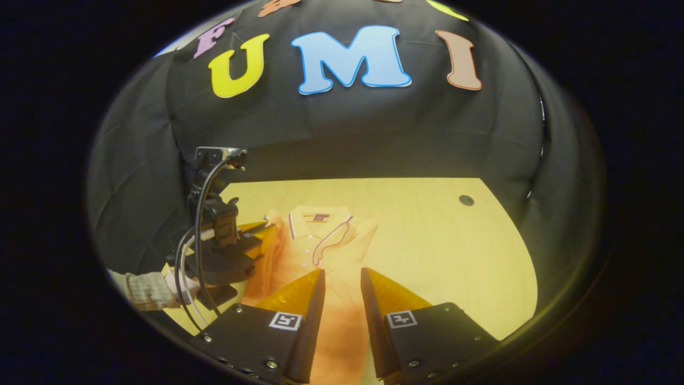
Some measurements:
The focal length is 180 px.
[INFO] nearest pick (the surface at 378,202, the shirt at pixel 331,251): The shirt at pixel 331,251.
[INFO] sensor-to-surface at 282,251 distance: 37.9 centimeters.
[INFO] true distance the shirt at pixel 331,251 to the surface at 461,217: 37.9 centimeters.
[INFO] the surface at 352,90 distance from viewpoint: 43.2 centimeters.
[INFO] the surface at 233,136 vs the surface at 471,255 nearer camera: The surface at 471,255.
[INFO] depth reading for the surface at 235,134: 58.0 centimeters.
